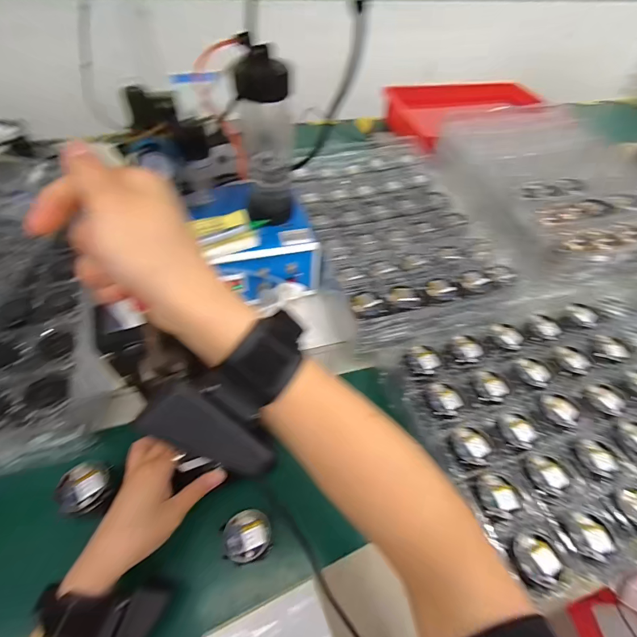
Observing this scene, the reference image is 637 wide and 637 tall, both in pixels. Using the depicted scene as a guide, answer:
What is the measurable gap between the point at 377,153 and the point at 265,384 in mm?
672

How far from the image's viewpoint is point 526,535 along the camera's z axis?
1.146 ft

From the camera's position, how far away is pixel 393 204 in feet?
2.123

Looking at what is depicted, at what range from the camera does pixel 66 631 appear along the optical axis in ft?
0.874

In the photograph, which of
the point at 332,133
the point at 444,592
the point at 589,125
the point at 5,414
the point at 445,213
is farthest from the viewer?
the point at 589,125

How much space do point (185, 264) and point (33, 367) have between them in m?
0.368

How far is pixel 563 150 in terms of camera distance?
701 mm

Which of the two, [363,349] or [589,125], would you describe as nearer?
[363,349]

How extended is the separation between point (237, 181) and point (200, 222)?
3.25 inches

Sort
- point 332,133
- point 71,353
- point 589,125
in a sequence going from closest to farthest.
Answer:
point 71,353, point 332,133, point 589,125

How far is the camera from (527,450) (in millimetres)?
410

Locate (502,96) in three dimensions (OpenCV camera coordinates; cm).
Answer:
(52.0, -63.0, 100.4)

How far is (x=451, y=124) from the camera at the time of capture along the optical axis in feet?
2.448

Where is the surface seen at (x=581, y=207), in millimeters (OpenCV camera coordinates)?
(459, -194, 618)

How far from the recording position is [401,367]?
0.457 meters

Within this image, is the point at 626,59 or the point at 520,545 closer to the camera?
the point at 520,545

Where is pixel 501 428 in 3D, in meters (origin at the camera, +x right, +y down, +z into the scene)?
(0.217, 0.130, 0.420)

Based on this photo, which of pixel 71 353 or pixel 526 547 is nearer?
pixel 526 547

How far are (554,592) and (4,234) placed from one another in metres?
0.794

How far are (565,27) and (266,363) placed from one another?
2.003m

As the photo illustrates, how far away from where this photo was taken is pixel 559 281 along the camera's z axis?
0.555 m

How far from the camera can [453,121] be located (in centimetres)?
74.8

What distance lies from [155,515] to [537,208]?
71.0 cm
